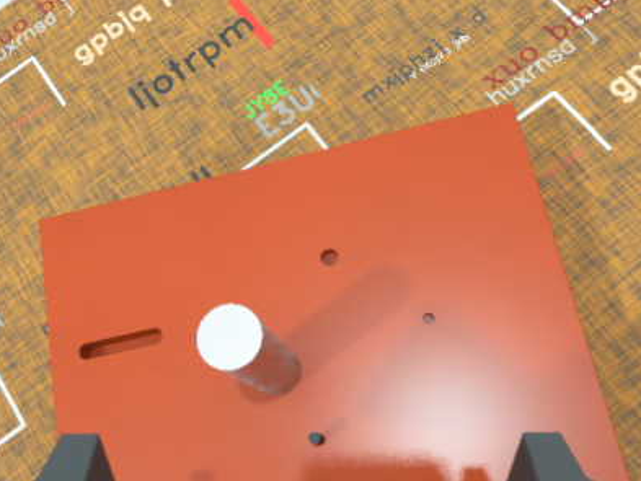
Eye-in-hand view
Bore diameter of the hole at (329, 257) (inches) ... 0.3
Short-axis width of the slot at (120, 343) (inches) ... 0.3
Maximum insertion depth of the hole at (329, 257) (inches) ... 0.2
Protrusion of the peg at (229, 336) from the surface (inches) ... 2.7
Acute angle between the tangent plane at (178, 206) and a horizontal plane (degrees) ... 0
